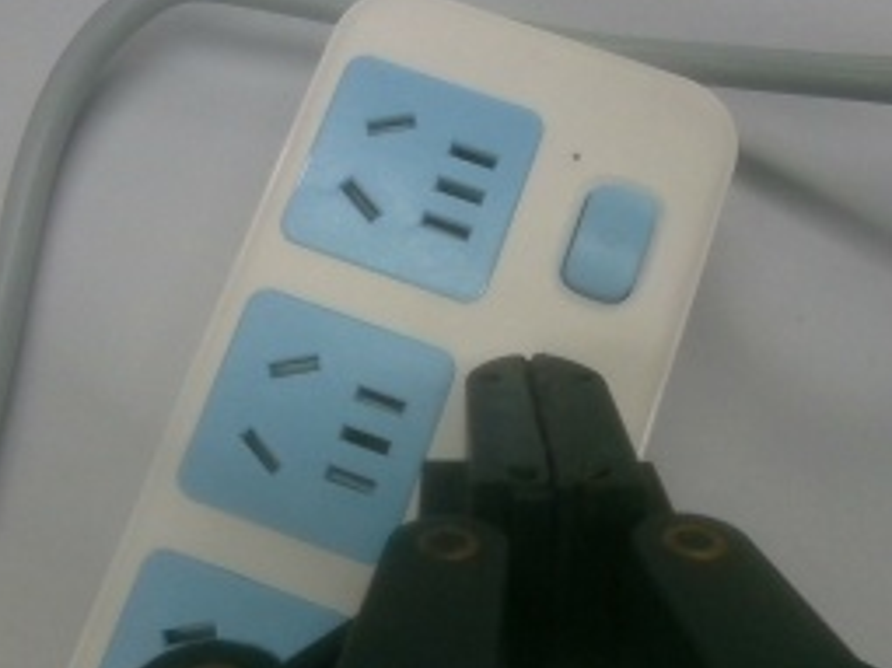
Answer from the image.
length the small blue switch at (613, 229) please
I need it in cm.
1.9
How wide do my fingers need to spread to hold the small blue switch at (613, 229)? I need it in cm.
1.2
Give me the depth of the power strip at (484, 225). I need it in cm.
12.1
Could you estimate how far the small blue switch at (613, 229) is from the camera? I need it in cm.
12.1
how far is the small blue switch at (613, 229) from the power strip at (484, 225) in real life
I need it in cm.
2.1
